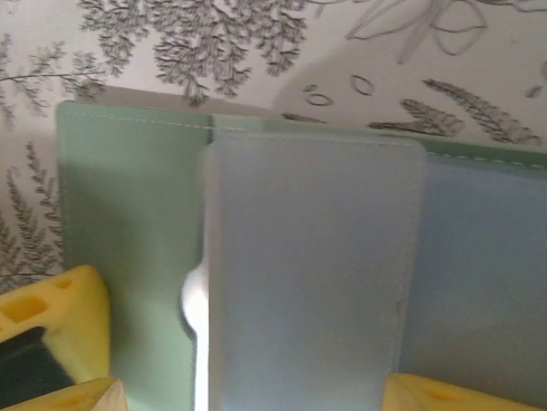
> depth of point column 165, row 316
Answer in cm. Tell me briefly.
Somewhere near 13.0 centimetres.
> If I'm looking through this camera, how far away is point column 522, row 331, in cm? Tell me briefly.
The camera is 8.6 centimetres from point column 522, row 331.
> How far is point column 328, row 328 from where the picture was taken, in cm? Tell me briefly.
Somewhere near 9.9 centimetres.
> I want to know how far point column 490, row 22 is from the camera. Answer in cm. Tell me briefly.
Close to 8.4 centimetres.
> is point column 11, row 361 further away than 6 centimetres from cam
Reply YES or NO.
YES
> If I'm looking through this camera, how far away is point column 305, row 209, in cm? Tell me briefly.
The depth is 9.5 centimetres.
